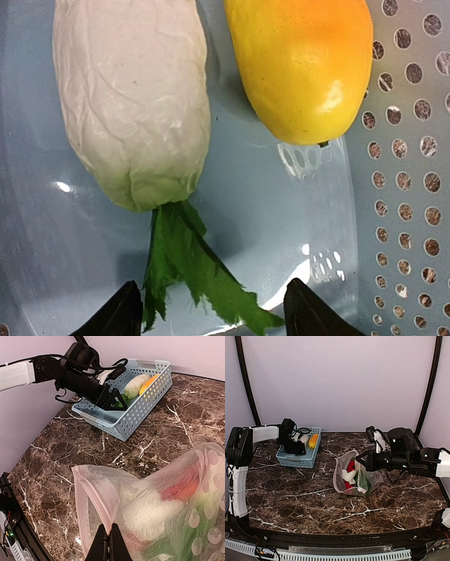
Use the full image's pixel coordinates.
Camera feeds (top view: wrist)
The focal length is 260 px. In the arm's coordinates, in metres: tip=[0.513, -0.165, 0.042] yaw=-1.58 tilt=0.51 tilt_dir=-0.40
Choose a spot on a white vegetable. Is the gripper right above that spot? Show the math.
White vegetable: at (128, 92)
Where the gripper would land: (205, 277)
Gap right in the image ≈ -0.027 m
Gap up in the image ≈ 0.070 m
Image right, in the arm's axes = (cos(yaw), sin(yaw)) = (cos(-1.58), sin(-1.58)) = (-0.009, -1.000)
Image up, in the arm's axes = (-sin(yaw), cos(yaw)) = (1.000, -0.009)
Move = gap right × image right + gap up × image up = -0.027 × (-0.009, -1.000) + 0.070 × (1.000, -0.009) = (0.070, 0.026) m
Target = tip + move = (0.513, -0.165) + (0.070, 0.026) = (0.583, -0.139) m
Length of the move = √(0.070² + 0.026²) = 0.075 m
Lined up (within 0.02 m)? 0.075 ≥ 0.02, so no
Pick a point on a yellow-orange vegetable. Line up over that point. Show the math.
Yellow-orange vegetable: at (300, 54)
Where the gripper would land: (205, 277)
Gap right in the image ≈ 0.023 m
Gap up in the image ≈ 0.086 m
Image right, in the arm's axes = (cos(yaw), sin(yaw)) = (cos(-1.58), sin(-1.58)) = (-0.009, -1.000)
Image up, in the arm's axes = (-sin(yaw), cos(yaw)) = (1.000, -0.009)
Move = gap right × image right + gap up × image up = 0.023 × (-0.009, -1.000) + 0.086 × (1.000, -0.009) = (0.086, -0.024) m
Target = tip + move = (0.513, -0.165) + (0.086, -0.024) = (0.599, -0.189) m
Length of the move = √(0.086² + (-0.024)²) = 0.089 m
Lined up already (within 0.02 m)? 0.089 ≥ 0.02, so no
